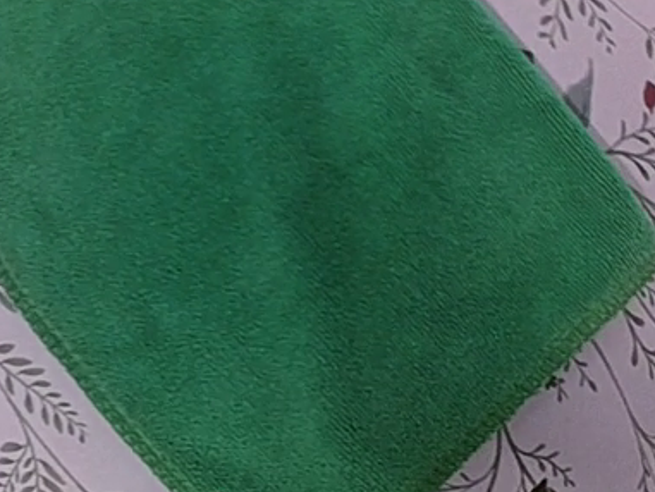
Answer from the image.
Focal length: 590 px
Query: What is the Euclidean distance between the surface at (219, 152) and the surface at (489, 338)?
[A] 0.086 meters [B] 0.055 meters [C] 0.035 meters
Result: [A] 0.086 meters
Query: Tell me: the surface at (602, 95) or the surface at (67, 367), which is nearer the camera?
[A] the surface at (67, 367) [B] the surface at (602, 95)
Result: [A] the surface at (67, 367)
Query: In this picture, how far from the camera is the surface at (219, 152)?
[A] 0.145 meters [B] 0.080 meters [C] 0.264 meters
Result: [A] 0.145 meters
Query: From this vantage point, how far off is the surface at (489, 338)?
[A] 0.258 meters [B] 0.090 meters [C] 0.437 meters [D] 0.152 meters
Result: [D] 0.152 meters
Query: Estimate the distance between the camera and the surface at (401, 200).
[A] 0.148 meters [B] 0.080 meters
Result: [A] 0.148 meters
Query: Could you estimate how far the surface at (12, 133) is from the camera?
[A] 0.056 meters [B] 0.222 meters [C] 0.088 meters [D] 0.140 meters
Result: [D] 0.140 meters
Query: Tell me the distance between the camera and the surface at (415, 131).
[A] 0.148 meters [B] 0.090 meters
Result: [A] 0.148 meters
